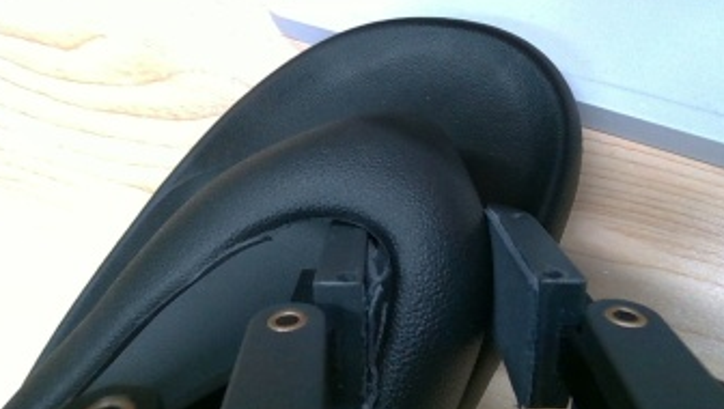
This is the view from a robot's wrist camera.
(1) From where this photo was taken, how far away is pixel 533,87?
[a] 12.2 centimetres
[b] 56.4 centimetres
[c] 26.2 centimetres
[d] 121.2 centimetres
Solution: a
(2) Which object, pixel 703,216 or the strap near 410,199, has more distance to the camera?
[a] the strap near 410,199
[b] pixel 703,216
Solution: b
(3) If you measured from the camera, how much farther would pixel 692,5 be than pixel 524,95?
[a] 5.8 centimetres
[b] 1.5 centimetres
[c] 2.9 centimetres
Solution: c
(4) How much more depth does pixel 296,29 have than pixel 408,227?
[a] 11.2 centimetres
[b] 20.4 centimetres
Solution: a
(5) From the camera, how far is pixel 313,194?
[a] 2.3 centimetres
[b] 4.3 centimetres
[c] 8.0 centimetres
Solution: c
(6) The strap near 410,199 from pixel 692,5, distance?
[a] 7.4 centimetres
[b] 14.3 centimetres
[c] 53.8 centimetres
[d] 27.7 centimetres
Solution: b
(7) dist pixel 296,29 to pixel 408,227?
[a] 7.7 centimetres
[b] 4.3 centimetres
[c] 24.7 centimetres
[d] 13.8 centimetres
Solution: d
